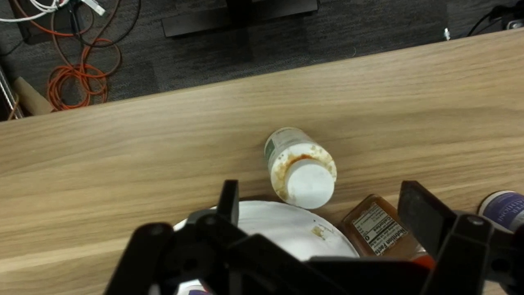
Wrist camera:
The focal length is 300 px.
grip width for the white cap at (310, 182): 1.1 in.
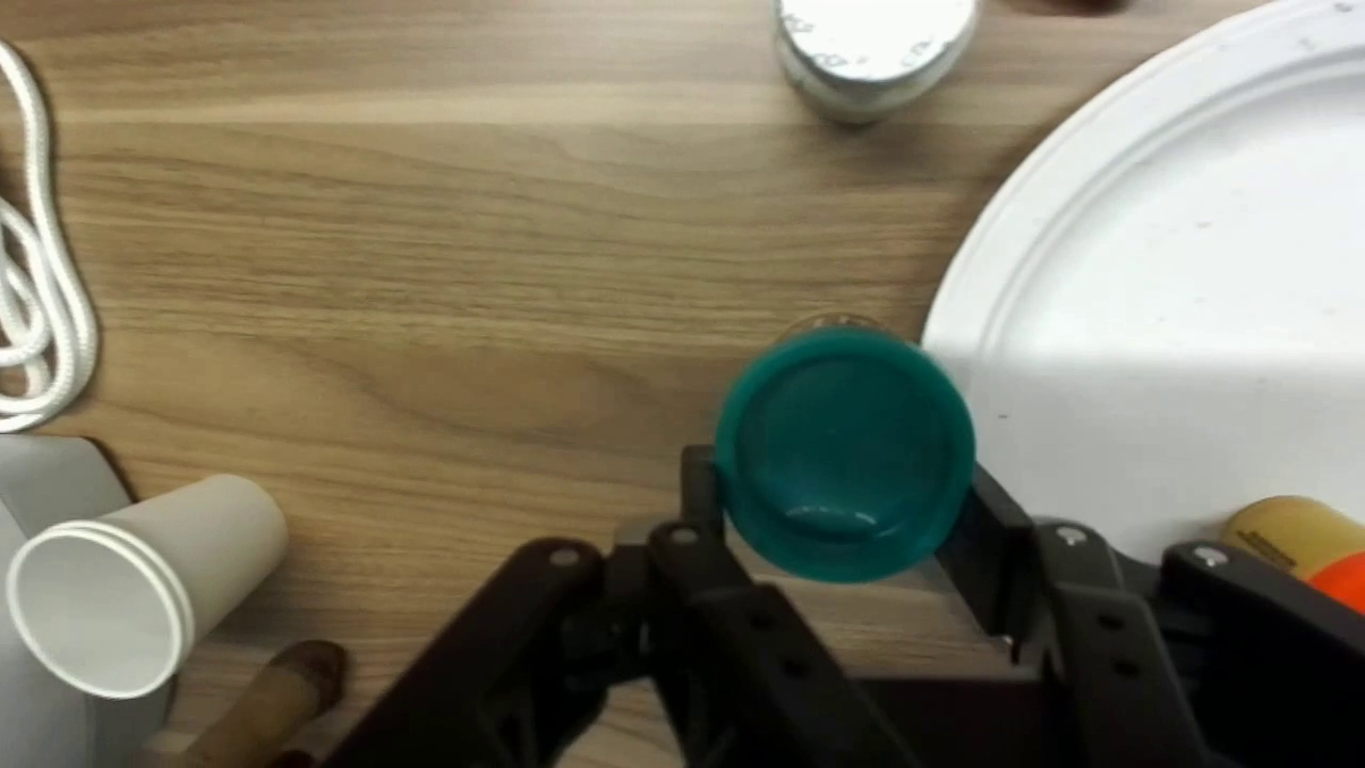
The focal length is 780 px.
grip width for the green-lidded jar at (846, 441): 2.0 in.
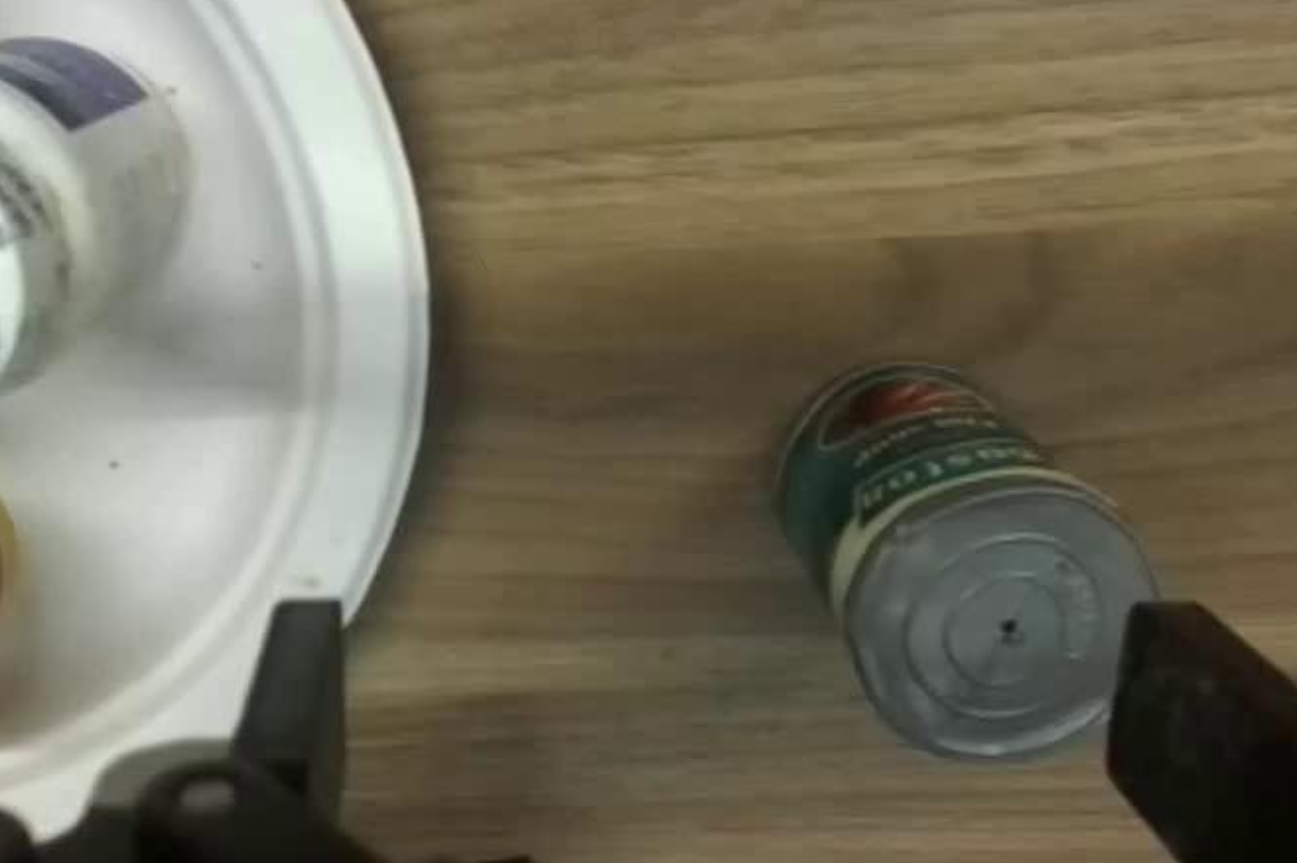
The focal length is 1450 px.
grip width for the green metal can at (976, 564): 1.5 in.
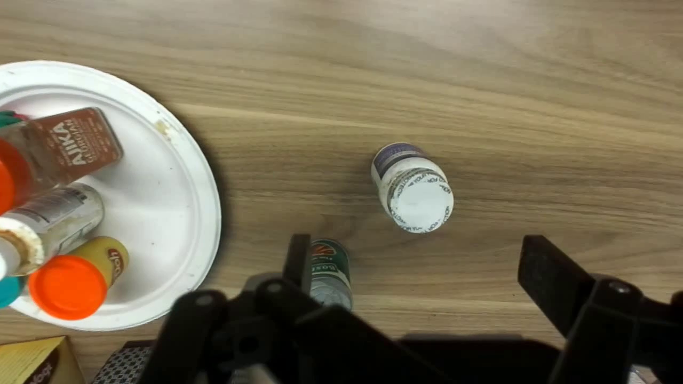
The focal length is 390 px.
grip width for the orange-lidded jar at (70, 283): 1.7 in.
